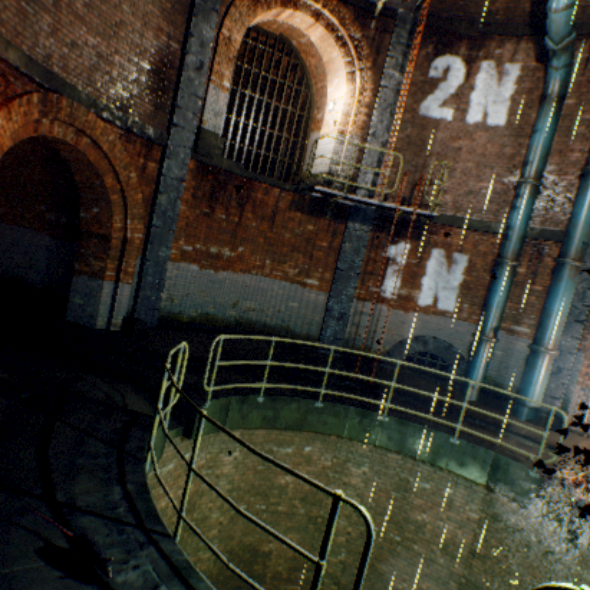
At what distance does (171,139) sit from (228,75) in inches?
95.8

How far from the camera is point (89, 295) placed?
32.1ft

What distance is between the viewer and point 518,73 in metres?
12.8

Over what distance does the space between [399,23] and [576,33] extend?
418cm

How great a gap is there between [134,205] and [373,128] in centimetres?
691

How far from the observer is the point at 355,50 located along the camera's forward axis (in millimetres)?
12671

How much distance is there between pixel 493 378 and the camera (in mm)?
12707

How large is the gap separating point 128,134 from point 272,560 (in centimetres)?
996

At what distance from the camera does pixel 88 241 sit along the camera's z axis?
9.80 metres

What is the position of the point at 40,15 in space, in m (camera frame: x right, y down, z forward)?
(-4.03, -4.41, 6.97)

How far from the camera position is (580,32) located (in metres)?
12.3

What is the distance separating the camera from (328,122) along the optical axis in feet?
44.1

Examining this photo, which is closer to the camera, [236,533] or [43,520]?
[43,520]

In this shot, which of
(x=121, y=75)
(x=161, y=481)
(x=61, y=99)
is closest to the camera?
(x=161, y=481)

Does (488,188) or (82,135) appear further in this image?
(488,188)

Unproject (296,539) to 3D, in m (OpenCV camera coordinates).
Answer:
(-0.02, 5.63, 10.45)

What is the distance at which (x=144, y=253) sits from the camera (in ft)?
33.8

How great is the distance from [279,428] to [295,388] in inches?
38.4

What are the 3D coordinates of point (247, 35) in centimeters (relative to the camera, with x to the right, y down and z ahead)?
(-155, -797, 1435)

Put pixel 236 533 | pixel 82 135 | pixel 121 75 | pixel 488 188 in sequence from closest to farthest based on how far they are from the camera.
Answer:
pixel 82 135, pixel 121 75, pixel 236 533, pixel 488 188

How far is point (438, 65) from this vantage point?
13103 mm

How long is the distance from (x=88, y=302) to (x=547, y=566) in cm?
1036

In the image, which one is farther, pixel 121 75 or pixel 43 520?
pixel 121 75
